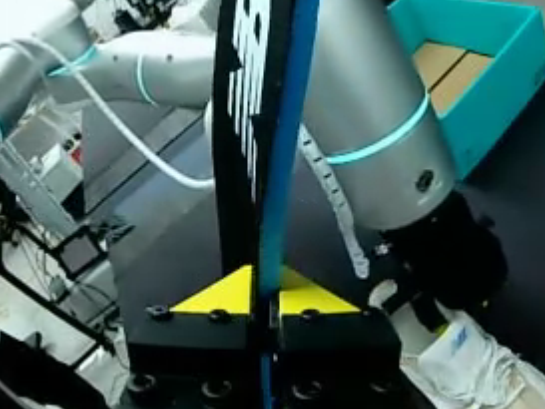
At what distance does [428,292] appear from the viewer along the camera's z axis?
36.7 cm

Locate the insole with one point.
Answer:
(260, 124)

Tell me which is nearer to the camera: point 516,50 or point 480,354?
point 480,354

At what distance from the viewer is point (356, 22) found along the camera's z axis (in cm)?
24.6

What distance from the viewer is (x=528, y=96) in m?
0.62

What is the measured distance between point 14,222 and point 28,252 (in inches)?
58.19

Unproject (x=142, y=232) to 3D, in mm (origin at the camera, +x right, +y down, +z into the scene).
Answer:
(-336, 82, 1064)

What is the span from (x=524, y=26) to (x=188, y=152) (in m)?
1.06

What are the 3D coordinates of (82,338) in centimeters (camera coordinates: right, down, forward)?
(-109.1, 83.8, 222.4)

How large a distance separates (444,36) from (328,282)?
0.60 metres

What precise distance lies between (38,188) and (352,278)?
75.81 inches

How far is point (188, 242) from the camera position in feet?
3.04

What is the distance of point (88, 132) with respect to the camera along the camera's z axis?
6.560ft

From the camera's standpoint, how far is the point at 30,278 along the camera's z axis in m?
3.09

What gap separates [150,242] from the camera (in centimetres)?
101.1

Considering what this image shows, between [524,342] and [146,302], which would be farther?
[146,302]

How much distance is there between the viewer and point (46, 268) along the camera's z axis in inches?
85.88

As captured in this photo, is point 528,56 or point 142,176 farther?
point 142,176
